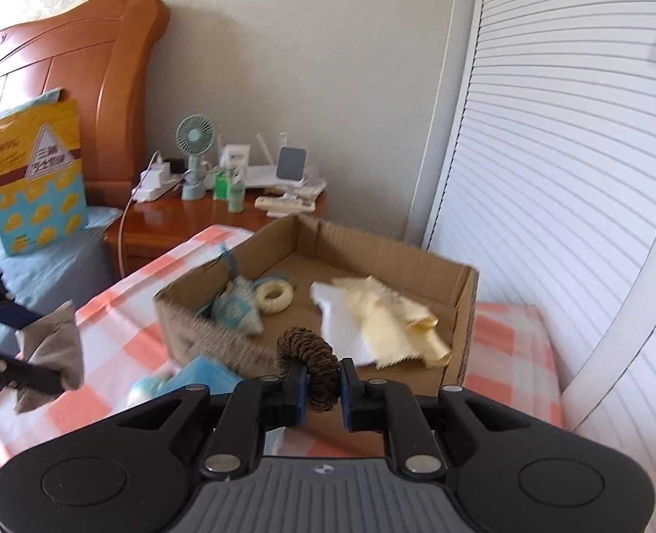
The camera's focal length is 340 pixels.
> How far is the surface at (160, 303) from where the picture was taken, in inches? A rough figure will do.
10 inches
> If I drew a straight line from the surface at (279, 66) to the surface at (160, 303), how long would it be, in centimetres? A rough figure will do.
82 centimetres
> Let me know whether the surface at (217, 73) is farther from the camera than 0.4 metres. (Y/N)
Y
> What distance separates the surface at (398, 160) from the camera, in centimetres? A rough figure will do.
96 centimetres
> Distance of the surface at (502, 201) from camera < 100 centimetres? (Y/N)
Y
